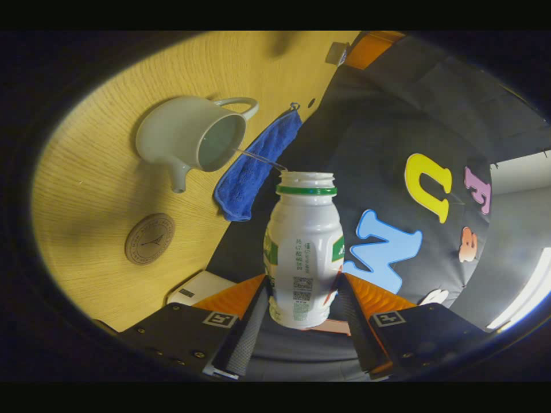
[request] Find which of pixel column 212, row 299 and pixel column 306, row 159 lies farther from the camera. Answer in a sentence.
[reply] Depth comparison of pixel column 212, row 299 and pixel column 306, row 159: the farther is pixel column 306, row 159.
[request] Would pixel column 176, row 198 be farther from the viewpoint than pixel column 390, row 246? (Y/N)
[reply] N
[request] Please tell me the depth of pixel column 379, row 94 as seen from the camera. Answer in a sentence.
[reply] In this image, the depth of pixel column 379, row 94 is roughly 0.595 m.
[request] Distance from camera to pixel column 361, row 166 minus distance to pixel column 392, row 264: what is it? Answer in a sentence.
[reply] Pixel column 361, row 166 is farther from the camera than pixel column 392, row 264 by 0.162 m.
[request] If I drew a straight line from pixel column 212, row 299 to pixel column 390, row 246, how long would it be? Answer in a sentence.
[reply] The direct distance between pixel column 212, row 299 and pixel column 390, row 246 works out to 0.605 m.
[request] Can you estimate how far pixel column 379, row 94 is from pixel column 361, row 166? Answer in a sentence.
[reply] Pixel column 379, row 94 lies at a distance from pixel column 361, row 166 of about 0.410 m.
